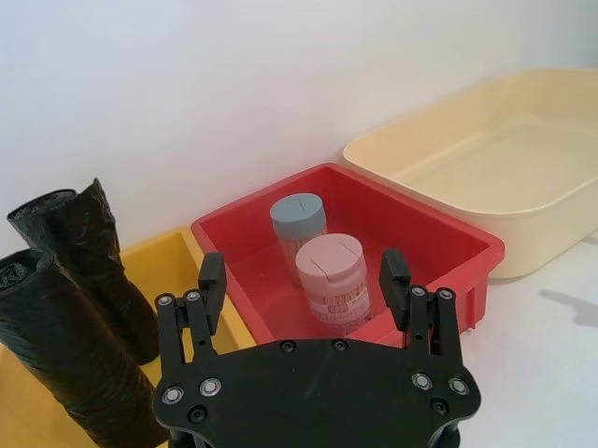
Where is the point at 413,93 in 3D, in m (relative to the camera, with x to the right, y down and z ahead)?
(0.161, -0.184, 0.511)

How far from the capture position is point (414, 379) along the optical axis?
10.5 centimetres

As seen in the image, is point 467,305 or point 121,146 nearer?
point 467,305

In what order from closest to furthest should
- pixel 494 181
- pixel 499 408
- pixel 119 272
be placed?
1. pixel 499 408
2. pixel 119 272
3. pixel 494 181

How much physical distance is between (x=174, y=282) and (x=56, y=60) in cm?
24.0

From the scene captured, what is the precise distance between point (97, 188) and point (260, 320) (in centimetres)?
16.6

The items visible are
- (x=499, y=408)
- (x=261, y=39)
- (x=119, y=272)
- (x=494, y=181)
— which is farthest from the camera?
(x=494, y=181)

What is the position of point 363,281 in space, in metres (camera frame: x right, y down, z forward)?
(0.050, 0.043, 0.283)

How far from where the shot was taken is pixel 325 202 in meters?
0.47

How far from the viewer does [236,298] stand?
11.42 inches

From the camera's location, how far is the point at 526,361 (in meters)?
0.27

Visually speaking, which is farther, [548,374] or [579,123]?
[579,123]

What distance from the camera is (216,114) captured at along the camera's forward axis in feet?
1.31

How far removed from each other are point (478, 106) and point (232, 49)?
0.40 m

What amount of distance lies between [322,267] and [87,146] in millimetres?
257

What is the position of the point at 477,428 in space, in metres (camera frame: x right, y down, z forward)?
(0.120, 0.136, 0.243)

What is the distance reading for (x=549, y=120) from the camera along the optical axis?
0.55m

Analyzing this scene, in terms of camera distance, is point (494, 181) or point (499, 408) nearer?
point (499, 408)

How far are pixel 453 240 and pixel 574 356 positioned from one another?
0.12 meters

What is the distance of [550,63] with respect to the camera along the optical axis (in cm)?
60.2

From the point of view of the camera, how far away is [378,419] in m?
0.09

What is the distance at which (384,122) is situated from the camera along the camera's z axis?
51.0cm

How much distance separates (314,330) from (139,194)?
0.23m
